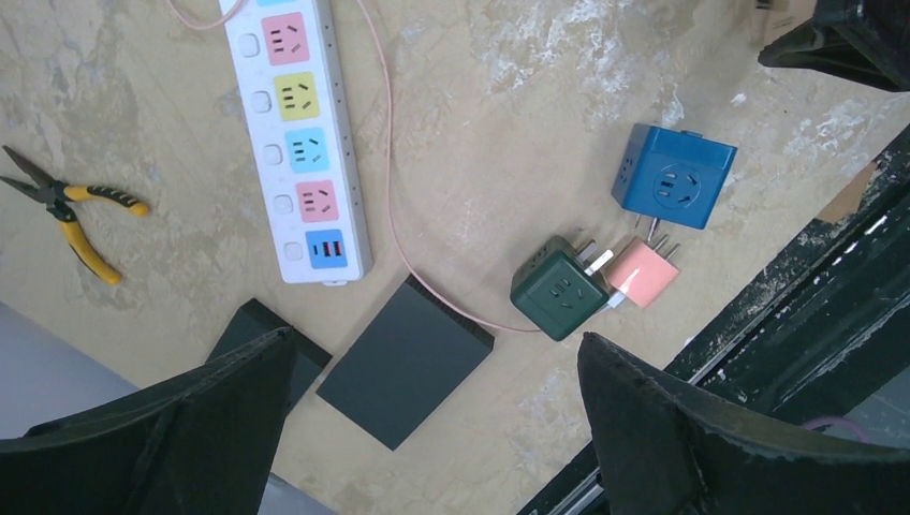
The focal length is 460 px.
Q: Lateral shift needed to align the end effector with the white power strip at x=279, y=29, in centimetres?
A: 13.0 centimetres left
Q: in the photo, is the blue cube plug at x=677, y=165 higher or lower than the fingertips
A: higher
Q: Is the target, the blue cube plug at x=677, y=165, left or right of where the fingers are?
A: right
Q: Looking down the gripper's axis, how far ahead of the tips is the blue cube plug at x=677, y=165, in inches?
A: 6.8 inches
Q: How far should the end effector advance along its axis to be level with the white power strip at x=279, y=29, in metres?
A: 0.283 metres
